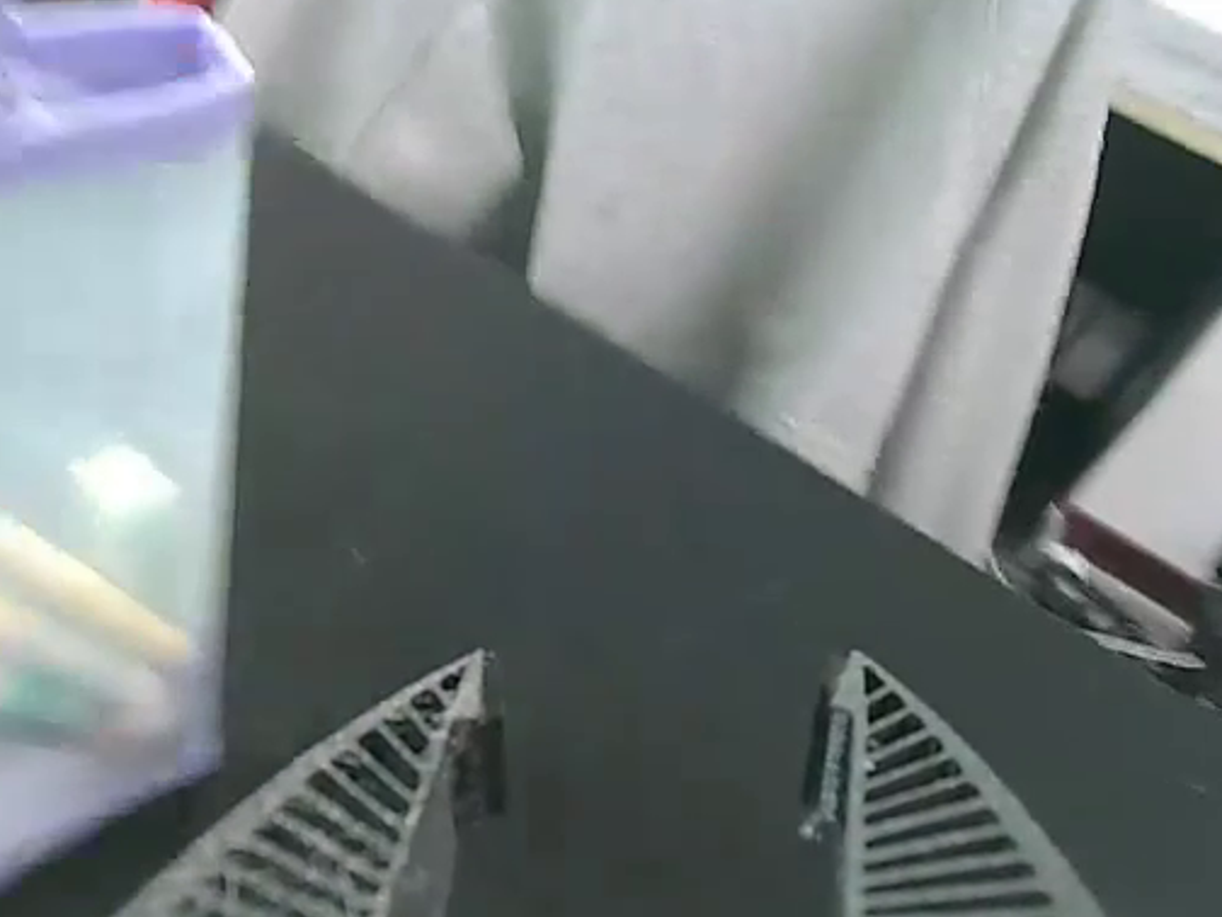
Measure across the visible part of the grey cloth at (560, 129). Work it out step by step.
True size ≈ 50.7 cm
Endpoints: (248, 52), (1074, 258)
Size in pixels = √((1074 − 248)² + (258 − 52)²) = 851 px
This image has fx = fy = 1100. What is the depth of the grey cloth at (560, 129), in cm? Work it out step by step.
Distance from the camera = focal length × true size ÷ size in pixels = 1100 × 50.7 ÷ 851 = 65.5 cm
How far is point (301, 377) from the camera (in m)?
0.479
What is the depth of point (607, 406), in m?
0.522
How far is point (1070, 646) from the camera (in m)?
0.491
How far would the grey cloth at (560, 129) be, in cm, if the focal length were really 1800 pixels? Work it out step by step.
Distance from the camera = focal length × true size ÷ size in pixels = 1800 × 50.7 ÷ 851 = 107.2 cm
